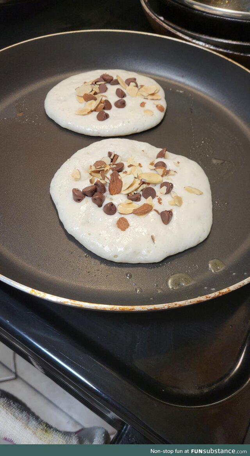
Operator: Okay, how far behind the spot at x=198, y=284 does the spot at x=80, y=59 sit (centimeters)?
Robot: Something like 14.1 centimeters.
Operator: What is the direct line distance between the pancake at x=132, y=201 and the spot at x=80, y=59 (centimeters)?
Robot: They're about 19.6 centimeters apart.
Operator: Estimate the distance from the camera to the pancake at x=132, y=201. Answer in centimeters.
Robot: It's about 34.7 centimeters away.
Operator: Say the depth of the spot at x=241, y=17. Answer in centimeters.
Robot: It's 38.8 centimeters away.
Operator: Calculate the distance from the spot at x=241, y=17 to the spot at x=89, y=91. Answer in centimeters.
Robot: It comes to 14.6 centimeters.
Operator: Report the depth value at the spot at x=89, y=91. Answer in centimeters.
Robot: Maybe 42.1 centimeters.
